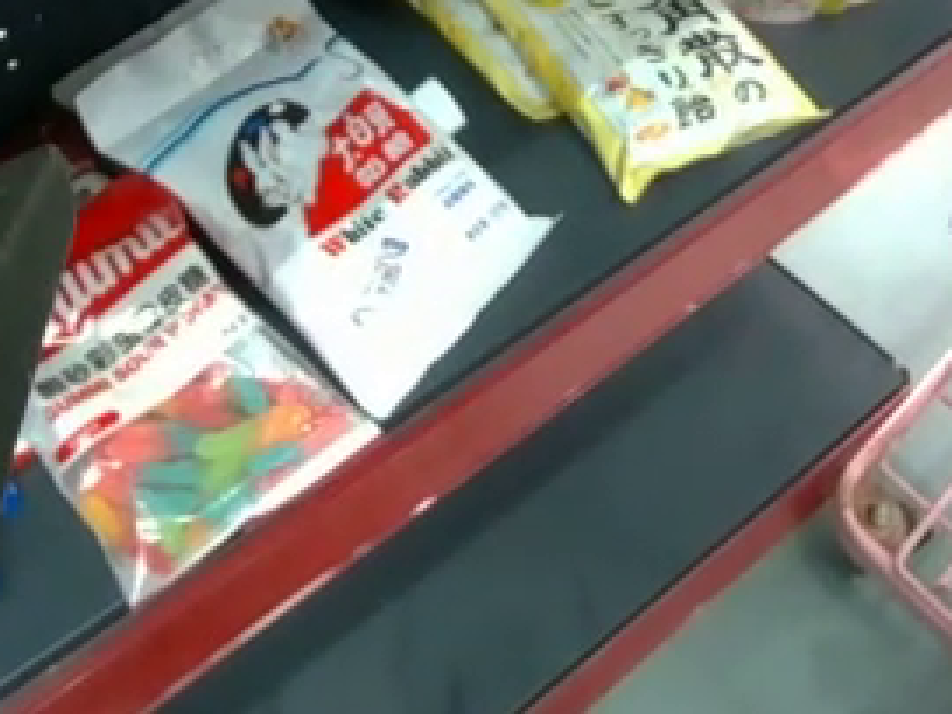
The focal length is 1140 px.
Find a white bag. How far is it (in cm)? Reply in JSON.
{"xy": [323, 183], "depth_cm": 54.1}
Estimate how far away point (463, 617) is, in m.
0.834
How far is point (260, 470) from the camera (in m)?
0.484
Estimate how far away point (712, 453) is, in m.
0.900
